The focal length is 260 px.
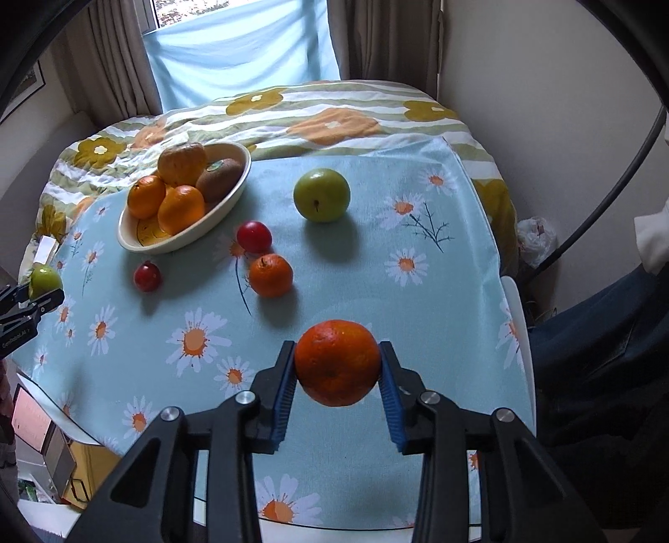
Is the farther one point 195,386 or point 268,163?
point 268,163

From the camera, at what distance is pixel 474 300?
204mm

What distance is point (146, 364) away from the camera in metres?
0.19

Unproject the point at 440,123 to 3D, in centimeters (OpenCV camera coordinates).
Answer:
(34.0, -52.7, 66.1)

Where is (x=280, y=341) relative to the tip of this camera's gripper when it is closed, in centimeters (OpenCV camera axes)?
(-4.5, 0.8, 6.8)

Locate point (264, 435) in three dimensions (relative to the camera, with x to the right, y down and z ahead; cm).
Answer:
(-2.0, 4.3, 6.3)

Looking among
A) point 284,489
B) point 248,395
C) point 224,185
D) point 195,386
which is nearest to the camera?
point 248,395

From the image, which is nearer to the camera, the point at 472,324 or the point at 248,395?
the point at 248,395

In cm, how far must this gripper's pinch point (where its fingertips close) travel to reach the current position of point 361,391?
3.2

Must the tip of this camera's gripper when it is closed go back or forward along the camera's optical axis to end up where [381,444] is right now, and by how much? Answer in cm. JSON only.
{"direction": "forward", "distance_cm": 2.5}

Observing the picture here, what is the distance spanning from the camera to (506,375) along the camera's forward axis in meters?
0.15

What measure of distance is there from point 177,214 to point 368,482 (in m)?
0.29

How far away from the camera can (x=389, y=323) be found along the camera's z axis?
20.0 cm

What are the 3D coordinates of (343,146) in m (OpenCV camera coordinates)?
(0.021, -0.378, 0.630)

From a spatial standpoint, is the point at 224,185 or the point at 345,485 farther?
the point at 224,185

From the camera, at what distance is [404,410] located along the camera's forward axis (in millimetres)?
70

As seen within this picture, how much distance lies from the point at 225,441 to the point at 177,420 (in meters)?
0.02

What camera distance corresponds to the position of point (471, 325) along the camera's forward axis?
0.634 ft

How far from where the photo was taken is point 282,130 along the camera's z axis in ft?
2.35

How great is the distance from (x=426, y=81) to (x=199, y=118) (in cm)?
114.0

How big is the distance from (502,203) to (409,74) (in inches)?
41.99

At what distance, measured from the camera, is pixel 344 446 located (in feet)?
0.51

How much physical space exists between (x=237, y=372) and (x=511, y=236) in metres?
0.63

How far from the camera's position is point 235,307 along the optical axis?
21.4 centimetres

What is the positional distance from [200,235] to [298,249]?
0.361 feet

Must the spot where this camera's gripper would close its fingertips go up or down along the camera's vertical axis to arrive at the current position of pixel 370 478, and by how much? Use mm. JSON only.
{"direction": "down", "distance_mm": 99}

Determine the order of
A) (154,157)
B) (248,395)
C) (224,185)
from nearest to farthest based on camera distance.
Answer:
(248,395) → (224,185) → (154,157)
